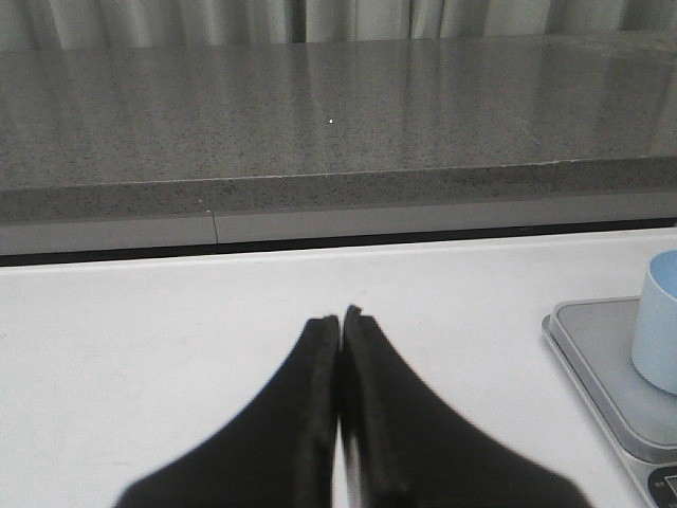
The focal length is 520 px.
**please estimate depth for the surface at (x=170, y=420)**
Around 15.9 inches.

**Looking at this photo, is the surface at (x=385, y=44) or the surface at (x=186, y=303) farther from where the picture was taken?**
The surface at (x=385, y=44).

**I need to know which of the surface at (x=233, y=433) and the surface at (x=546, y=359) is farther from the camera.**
The surface at (x=546, y=359).

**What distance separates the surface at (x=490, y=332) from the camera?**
Around 18.8 inches.

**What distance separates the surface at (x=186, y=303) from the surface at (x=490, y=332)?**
Around 11.7 inches.

